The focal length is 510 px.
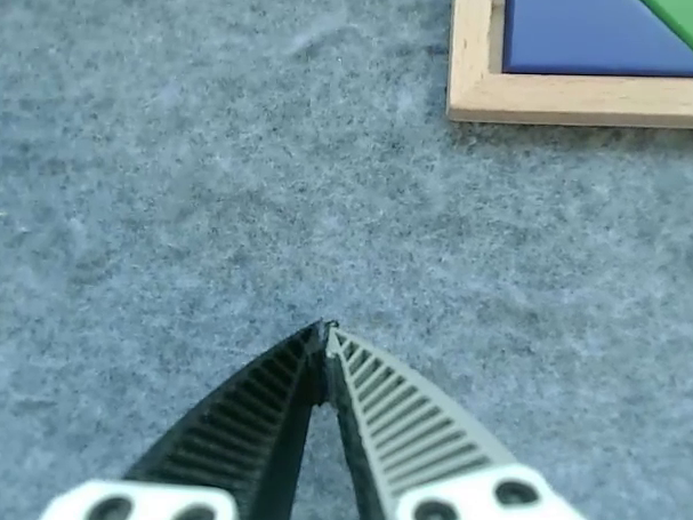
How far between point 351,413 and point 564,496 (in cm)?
6.6

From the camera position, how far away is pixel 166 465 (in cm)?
8.4

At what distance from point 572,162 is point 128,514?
124mm

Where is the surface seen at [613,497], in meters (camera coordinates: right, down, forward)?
(0.066, 0.058, 0.126)

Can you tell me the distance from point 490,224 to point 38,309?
0.12 m

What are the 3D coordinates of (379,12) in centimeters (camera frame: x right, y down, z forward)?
(0.9, -6.7, 14.1)

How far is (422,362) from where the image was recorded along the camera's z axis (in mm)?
133

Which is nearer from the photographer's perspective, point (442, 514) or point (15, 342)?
point (442, 514)

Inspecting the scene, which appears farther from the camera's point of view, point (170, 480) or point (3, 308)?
point (3, 308)

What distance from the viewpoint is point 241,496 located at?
79mm

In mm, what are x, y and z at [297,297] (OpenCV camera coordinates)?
(-13, 10, 137)

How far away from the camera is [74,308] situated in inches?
5.63

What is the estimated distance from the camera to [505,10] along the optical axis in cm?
13.3

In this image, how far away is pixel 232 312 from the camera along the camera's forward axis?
139 millimetres

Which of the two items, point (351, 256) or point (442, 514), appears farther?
point (351, 256)

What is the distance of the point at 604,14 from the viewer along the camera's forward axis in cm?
12.6

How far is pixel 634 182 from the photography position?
0.433 ft

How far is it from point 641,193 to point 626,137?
0.049ft

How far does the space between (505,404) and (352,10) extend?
0.11m

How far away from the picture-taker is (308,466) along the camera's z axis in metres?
0.13
